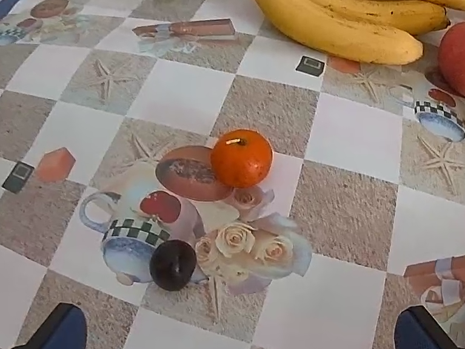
between the dark plum at [173, 264] and the tangerine at [241, 158], the smaller one irl is the dark plum.
Toward the dark plum at [173, 264], the tangerine at [241, 158] must move in the image in this vertical direction: down.
